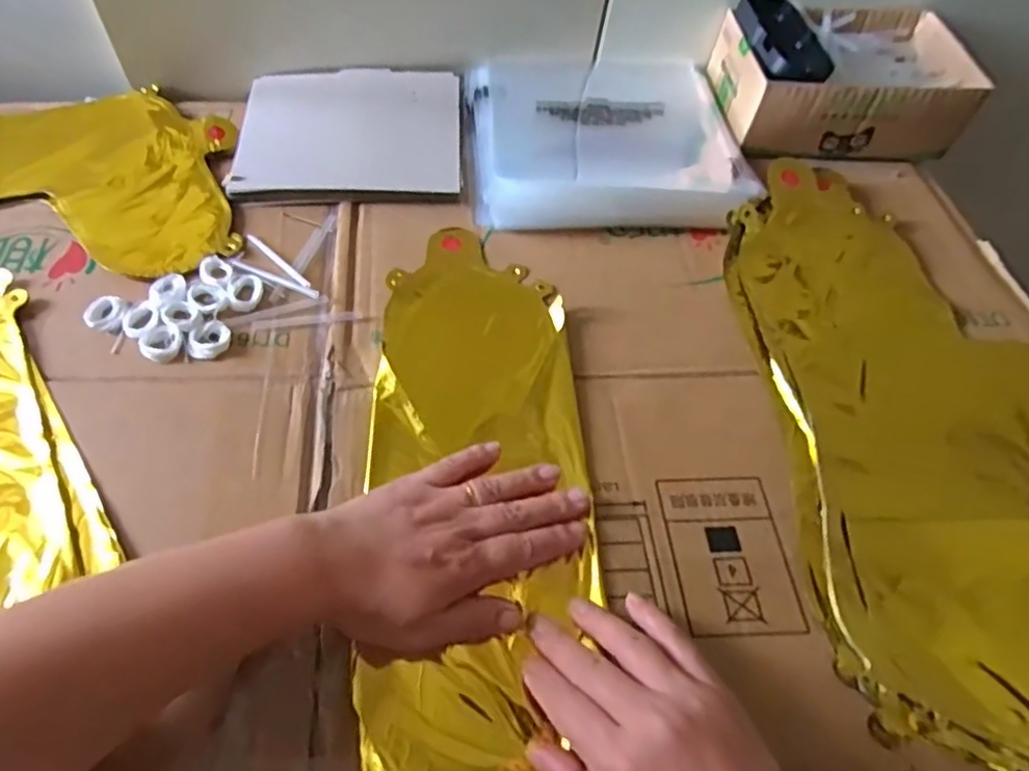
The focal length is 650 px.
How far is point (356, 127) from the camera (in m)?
0.58
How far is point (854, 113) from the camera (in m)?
0.55
